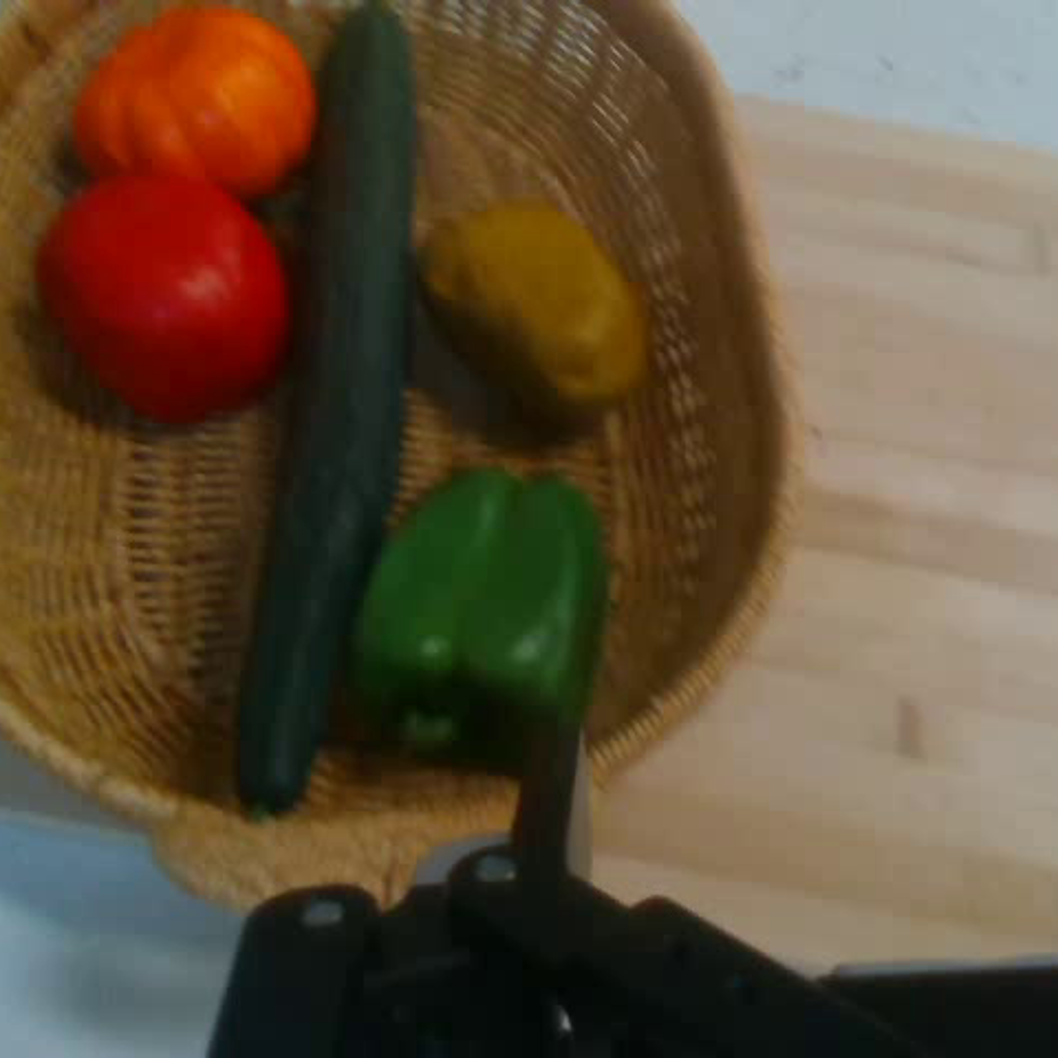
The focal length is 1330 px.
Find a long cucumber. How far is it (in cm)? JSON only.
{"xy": [331, 408], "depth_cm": 41.4}
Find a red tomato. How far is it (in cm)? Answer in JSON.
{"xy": [164, 294], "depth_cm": 41.4}
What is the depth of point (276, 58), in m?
0.467
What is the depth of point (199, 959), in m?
0.391
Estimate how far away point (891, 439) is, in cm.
50.2
